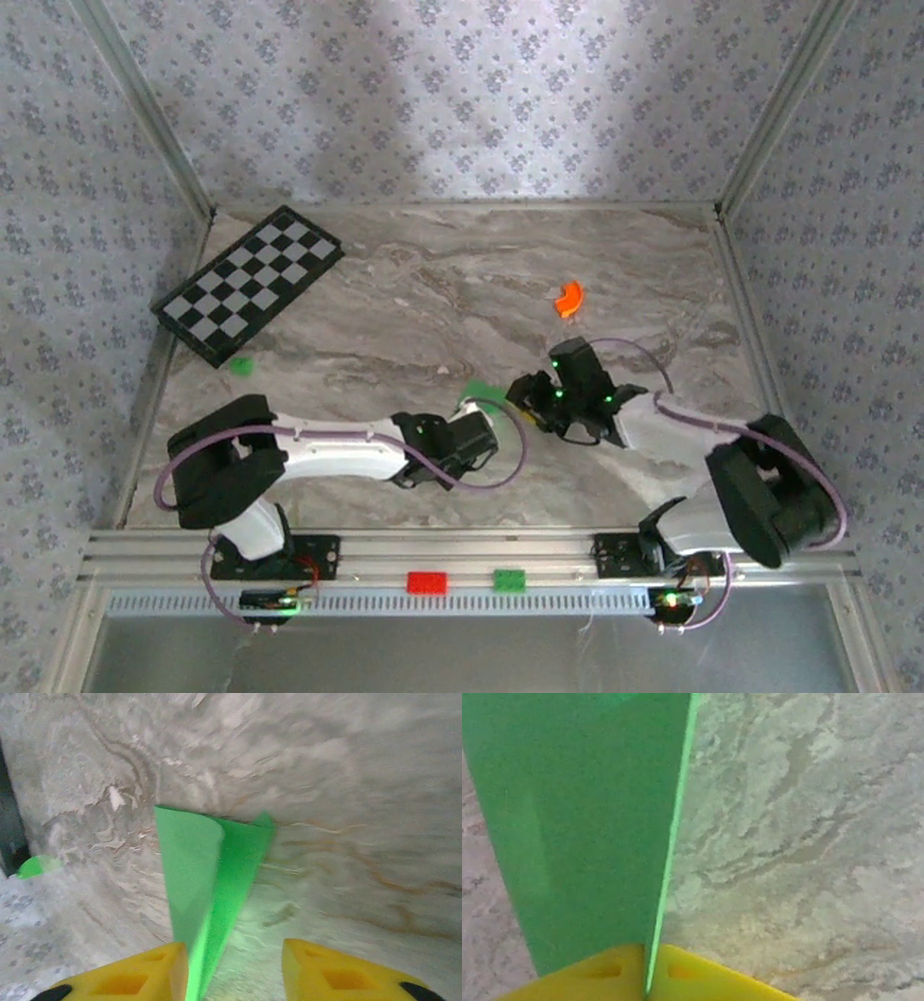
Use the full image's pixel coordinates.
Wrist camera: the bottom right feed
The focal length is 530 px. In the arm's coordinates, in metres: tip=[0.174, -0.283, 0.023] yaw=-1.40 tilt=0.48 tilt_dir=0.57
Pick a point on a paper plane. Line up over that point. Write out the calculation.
Paper plane: pixel (574, 696)
Where the gripper would land: (650, 961)
Error right in the image ≈ -0.014 m
Error up in the image ≈ 0.051 m
Image right, in the arm's axes = (cos(yaw), sin(yaw)) = (cos(-1.40), sin(-1.40)) = (0.170, -0.985)
Image up, in the arm's axes = (-sin(yaw), cos(yaw)) = (0.985, 0.170)
Move = error right × image right + error up × image up = -0.014 × (0.170, -0.985) + 0.051 × (0.985, 0.170) = (0.048, 0.022) m
Goal = tip + move = (0.174, -0.283) + (0.048, 0.022) = (0.222, -0.261) m
Distance to move = √(0.048² + 0.022²) = 0.053 m
Already lined up (within 0.02 m)? 0.053 ≥ 0.02, so no
